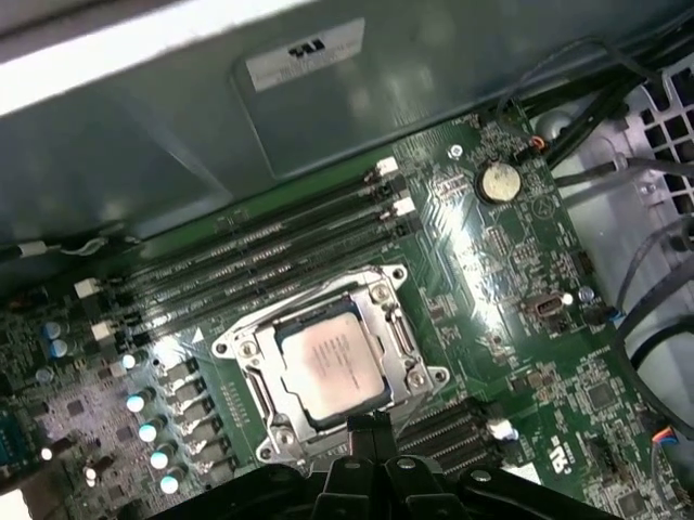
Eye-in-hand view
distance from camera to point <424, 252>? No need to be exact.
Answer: 218 millimeters.
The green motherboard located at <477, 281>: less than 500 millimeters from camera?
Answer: Yes.
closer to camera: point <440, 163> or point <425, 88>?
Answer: Point <425, 88>.
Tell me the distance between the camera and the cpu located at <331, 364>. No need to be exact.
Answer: 205 millimeters.
